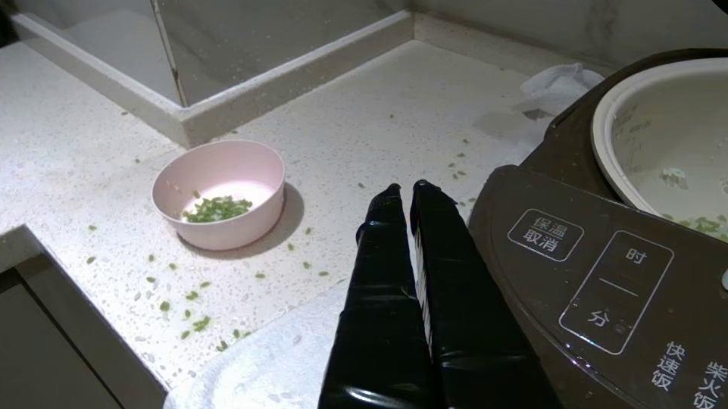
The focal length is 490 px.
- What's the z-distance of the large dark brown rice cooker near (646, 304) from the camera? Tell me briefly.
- It's 14.2 cm away.
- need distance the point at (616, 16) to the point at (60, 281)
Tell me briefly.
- Roughly 69.8 cm.
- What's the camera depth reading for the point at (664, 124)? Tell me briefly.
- Somewhere near 32.9 cm.
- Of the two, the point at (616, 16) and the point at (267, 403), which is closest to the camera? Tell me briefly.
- Going with the point at (267, 403).
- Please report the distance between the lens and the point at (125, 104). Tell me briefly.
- Maybe 61.0 cm.
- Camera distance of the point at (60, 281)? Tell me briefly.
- Around 52.1 cm.
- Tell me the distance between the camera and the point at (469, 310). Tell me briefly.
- I'd say 8.6 cm.
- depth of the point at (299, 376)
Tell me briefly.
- Around 33.1 cm.
